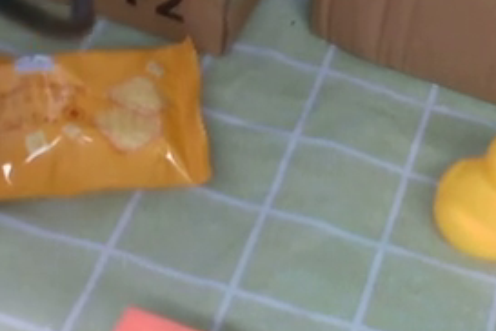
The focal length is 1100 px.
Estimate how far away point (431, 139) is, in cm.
46.1
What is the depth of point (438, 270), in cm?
42.4
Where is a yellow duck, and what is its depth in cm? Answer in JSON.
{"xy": [495, 208], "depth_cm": 41.5}
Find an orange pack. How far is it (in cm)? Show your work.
Position in the image: (79, 122)
Edge pixels: (72, 52), (85, 194)
Size in the image = √((85 − 72)² + (194 − 52)²) = 143 px
Physical size ≈ 5.7 cm
Depth = focal length × physical size / size in the image = 1100 × 5.7 / 143 = 43.8 cm
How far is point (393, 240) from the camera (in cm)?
42.8
